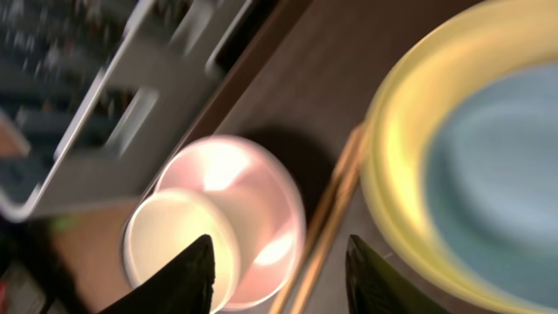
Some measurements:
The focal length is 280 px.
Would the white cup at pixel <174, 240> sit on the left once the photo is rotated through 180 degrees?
no

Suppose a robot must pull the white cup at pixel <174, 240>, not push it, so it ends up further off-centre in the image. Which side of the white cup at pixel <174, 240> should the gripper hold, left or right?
left

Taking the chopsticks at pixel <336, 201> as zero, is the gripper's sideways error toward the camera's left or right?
left

